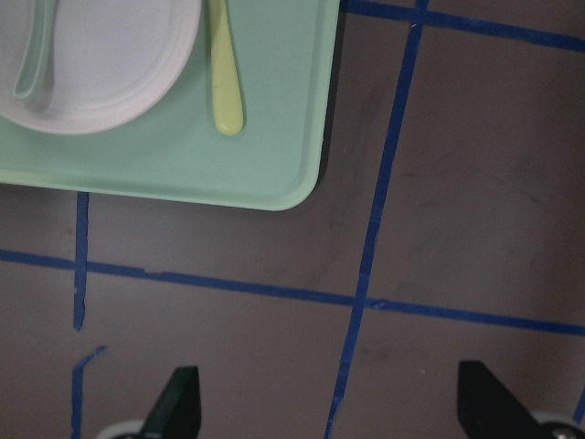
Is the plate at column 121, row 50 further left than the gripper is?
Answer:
yes
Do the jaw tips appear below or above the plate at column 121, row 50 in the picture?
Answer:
Below.
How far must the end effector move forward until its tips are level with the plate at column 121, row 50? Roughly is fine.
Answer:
0.17 metres.
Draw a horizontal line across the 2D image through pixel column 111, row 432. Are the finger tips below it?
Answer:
No.
